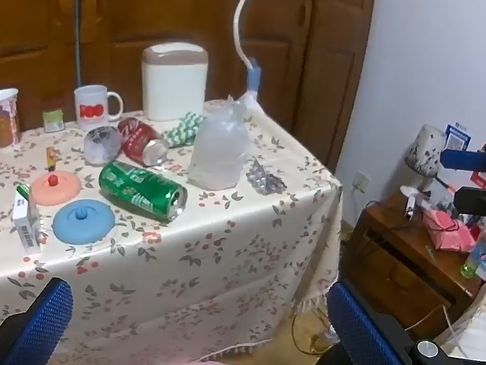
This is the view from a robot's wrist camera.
Q: closer one? the red can near (142, 144) / the green can near (127, 183)
A: The green can is closer to the camera.
Q: Say the depth of the white mug near (91, 98). (in centimetres)
A: 67.8 cm from the camera.
Q: What would the green can near (127, 183) measure tip to tip? (in centimetres)
A: About 14.5 cm, I think.
